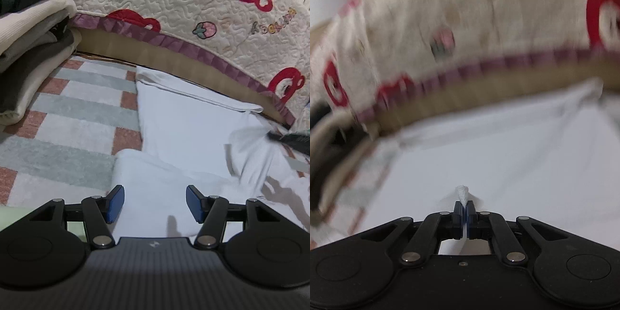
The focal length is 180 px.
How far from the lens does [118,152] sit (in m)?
0.286

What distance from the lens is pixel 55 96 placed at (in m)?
0.322

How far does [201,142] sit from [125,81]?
0.260m

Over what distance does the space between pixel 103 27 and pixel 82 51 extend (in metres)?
0.117

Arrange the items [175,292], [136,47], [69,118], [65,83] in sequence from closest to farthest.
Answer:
[175,292], [69,118], [65,83], [136,47]

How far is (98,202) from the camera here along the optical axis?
101 millimetres

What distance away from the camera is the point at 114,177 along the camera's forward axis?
24.6 cm

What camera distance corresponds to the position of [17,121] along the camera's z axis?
0.232m

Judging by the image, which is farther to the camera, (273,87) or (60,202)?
(273,87)

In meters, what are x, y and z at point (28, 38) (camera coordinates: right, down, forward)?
(-0.207, -0.187, 0.187)

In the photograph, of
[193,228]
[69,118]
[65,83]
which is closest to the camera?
[193,228]

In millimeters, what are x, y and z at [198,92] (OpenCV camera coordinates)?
(139, -197, 533)

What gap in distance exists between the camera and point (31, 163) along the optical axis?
216 mm

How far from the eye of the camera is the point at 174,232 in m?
0.219

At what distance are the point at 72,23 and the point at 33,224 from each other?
0.548 meters

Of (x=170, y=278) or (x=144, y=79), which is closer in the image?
(x=170, y=278)

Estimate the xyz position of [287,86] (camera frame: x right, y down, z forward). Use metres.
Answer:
(0.565, -0.281, 0.558)

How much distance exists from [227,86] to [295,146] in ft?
1.464

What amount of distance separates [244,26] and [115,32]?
0.431 m

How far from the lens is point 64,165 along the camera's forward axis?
23.9 cm

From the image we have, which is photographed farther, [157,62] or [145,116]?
[157,62]

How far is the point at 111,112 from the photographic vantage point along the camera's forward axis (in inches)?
13.73

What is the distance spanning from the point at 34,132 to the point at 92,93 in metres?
0.167
